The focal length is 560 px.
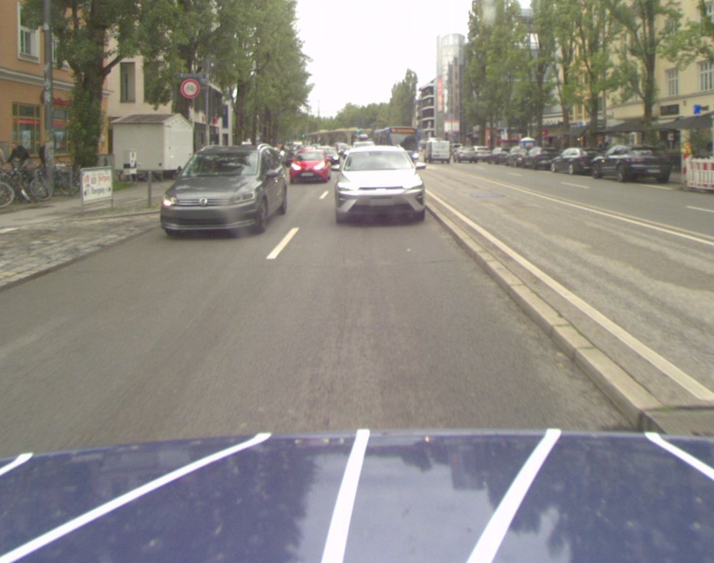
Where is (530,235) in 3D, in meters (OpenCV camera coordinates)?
(2.90, -0.77, 9.40)

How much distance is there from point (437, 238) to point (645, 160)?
54.1 ft

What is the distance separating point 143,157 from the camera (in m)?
24.6

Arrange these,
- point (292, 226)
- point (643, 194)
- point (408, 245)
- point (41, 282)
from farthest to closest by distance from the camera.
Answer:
point (643, 194), point (292, 226), point (408, 245), point (41, 282)

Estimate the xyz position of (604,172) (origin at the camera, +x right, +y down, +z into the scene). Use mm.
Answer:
(11277, -4895, 24985)

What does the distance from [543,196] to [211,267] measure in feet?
40.5

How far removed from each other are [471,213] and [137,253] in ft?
22.9

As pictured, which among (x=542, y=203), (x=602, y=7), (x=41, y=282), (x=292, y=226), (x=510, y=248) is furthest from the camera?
(x=602, y=7)

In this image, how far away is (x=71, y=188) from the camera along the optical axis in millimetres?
17238

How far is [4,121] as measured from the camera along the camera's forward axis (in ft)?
78.6

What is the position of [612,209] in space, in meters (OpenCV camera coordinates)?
(6.48, -1.80, 14.12)

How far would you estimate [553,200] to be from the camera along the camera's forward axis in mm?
15315

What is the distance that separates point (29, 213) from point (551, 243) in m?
12.6

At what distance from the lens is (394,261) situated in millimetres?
8305

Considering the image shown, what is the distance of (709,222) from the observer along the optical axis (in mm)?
12178

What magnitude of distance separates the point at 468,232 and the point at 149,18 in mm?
13410

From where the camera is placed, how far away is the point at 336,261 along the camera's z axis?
8.34 metres

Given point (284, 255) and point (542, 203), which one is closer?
point (284, 255)

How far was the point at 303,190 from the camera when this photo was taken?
21.1 metres

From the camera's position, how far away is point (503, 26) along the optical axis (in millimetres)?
59067

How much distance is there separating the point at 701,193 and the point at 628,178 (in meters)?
4.72

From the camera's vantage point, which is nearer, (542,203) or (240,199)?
(240,199)

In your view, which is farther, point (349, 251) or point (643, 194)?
point (643, 194)
